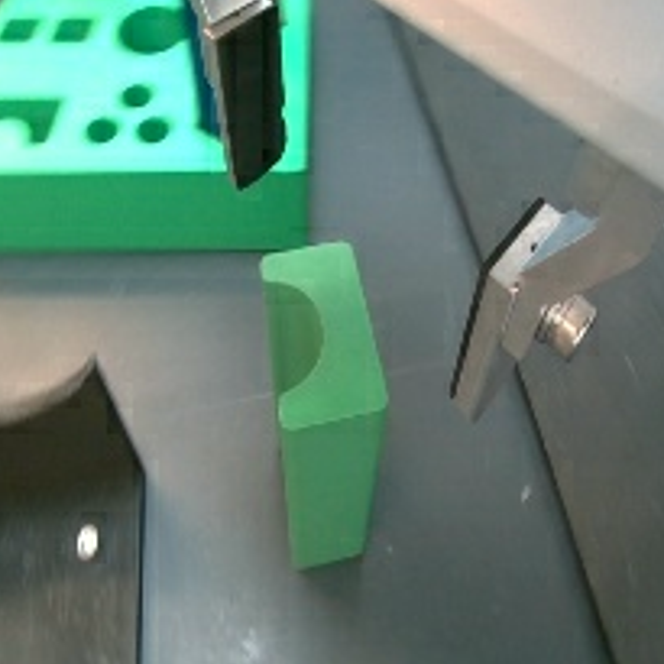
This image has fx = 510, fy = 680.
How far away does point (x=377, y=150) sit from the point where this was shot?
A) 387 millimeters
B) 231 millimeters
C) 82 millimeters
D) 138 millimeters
A
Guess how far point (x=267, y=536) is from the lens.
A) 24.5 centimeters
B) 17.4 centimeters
A
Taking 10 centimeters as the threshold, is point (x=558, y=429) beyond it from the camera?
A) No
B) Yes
B
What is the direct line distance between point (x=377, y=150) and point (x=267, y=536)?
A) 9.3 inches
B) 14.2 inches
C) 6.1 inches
A
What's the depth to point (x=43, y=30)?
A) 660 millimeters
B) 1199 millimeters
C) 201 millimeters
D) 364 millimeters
D
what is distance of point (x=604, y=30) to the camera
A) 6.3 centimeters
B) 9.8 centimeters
A
